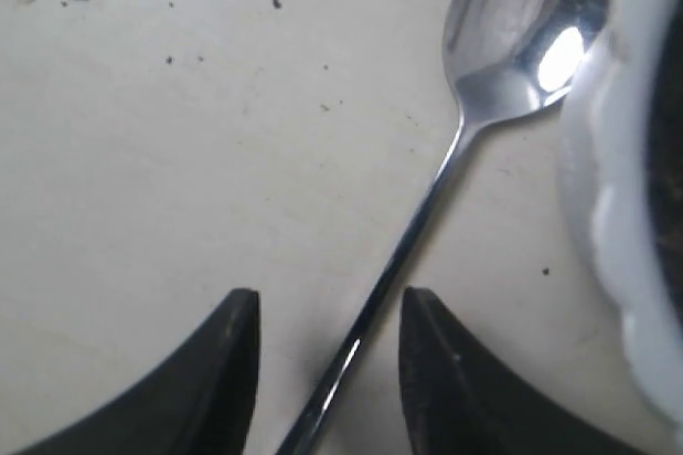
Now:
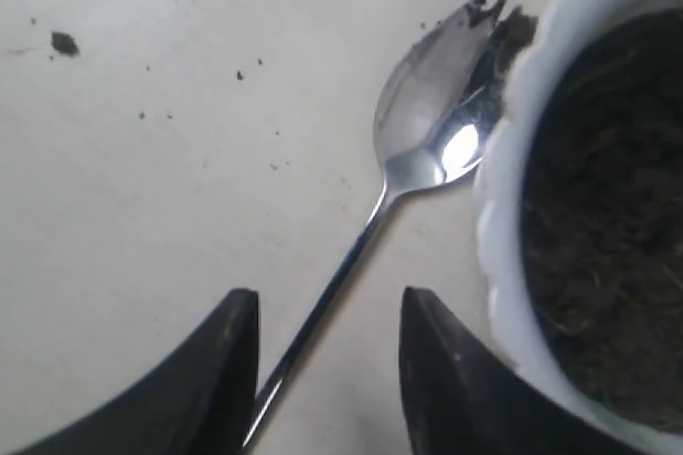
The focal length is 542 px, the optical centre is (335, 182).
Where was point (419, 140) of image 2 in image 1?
[502, 59]
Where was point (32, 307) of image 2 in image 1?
[74, 285]
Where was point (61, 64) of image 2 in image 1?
[75, 10]
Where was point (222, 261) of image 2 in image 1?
[275, 222]
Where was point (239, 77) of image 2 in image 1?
[276, 5]
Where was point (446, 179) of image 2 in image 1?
[542, 102]
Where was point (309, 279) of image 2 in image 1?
[377, 238]
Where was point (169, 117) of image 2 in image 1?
[200, 59]
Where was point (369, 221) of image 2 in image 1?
[443, 165]
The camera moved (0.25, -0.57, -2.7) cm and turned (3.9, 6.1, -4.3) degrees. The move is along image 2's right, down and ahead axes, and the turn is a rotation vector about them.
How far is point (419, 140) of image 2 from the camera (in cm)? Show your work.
Same point in image 1: (502, 59)
Lens distortion: small
Corrected for the turn = (502, 59) rotated by (-3.9, -6.1, 4.3) degrees = (446, 110)
Disparity in y = 110 - 140 = -30 px
Pixels from centre = 110 - 182 = -72 px
Depth = (focal length × move down - pixels from centre × move ahead) / disparity = (542 × (-0.57) - (-72) × (-2.7)) / (-30) = (-308.94 - 194.4) / (-30) = -503.34 / (-30) = 16.8 cm
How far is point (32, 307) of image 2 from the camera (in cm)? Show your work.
Same point in image 1: (74, 285)
Lens distortion: small
Corrected for the turn = (74, 285) rotated by (-3.9, -6.1, 4.3) degrees = (-15, 308)
Disparity in x = -15 - 32 = -47 px
Pixels from centre = -15 - 335 = -350 px
Depth = (focal length × move right - pixels from centre × move ahead) / disparity = (542 × 0.25 - (-350) × (-2.7)) / (-47) = (135.5 - 945) / (-47) = -809.5 / (-47) = 17.2 cm
